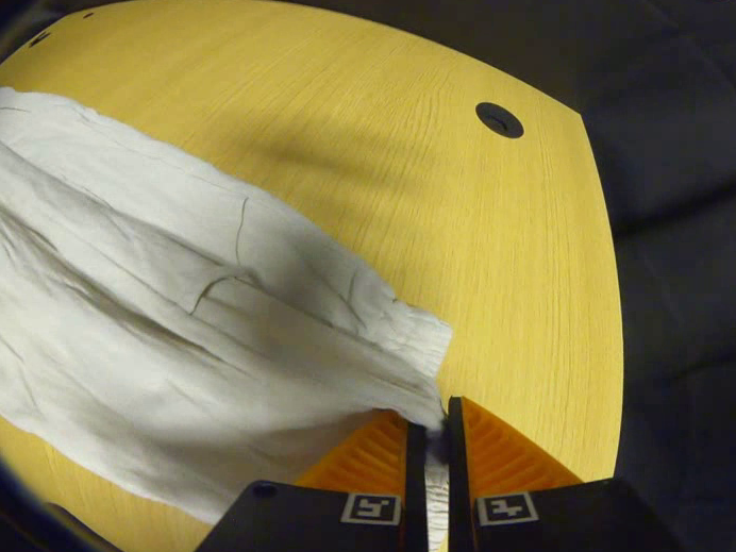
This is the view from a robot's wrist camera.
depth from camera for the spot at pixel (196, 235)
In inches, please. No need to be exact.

The camera is separated from the spot at pixel (196, 235) by 7 in.

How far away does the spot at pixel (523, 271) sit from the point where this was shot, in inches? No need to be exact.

The distance between the lens and the spot at pixel (523, 271) is 9 in.

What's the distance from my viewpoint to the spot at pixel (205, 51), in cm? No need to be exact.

The distance from the camera to the spot at pixel (205, 51) is 22 cm.

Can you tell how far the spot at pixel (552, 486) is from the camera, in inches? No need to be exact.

From the viewpoint of this photo, the spot at pixel (552, 486) is 3 in away.

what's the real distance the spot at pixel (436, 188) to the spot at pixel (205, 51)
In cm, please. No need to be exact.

Straight-line distance, the spot at pixel (436, 188) to the spot at pixel (205, 51): 26 cm.

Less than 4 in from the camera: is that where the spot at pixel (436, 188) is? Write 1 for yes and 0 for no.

0

